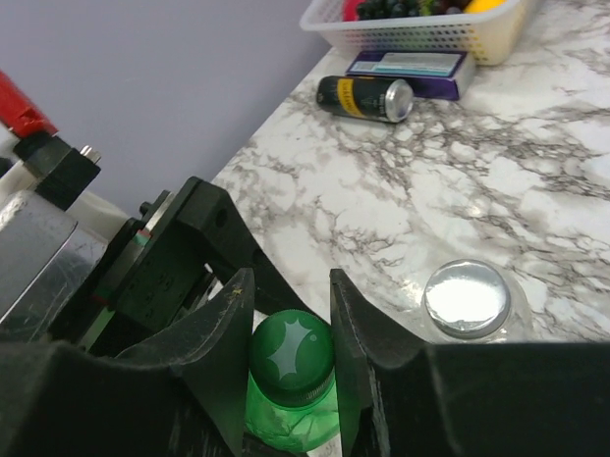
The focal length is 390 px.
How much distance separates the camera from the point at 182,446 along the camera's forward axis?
7.0 centimetres

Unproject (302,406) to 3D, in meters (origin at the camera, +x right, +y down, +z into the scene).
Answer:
(-0.001, 0.060, 0.129)

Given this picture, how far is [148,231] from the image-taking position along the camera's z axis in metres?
0.149

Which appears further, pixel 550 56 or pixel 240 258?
pixel 550 56

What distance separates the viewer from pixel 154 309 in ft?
0.526

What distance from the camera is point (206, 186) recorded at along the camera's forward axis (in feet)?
0.509

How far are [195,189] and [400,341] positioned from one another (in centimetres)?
10.7

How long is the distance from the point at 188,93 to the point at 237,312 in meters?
0.633

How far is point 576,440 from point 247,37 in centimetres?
74.2

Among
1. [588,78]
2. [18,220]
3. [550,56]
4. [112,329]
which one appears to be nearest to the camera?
[18,220]

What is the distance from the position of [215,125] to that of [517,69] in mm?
493

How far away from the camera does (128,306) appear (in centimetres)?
14.4

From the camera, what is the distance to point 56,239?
8.8 centimetres

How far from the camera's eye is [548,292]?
34.0 cm

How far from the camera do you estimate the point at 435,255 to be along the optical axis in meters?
0.415

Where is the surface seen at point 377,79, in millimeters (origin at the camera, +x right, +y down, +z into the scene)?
(99, -203, 524)

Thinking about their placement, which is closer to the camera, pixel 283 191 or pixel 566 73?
pixel 566 73

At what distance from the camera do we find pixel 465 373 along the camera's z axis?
3.3 centimetres

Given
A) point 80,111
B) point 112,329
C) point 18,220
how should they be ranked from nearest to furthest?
point 18,220
point 112,329
point 80,111

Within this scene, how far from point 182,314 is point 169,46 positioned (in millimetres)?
562

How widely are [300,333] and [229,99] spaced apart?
2.139ft

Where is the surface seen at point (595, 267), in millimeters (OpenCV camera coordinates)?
(254, 34, 330)

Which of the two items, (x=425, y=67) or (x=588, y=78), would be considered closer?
(x=588, y=78)
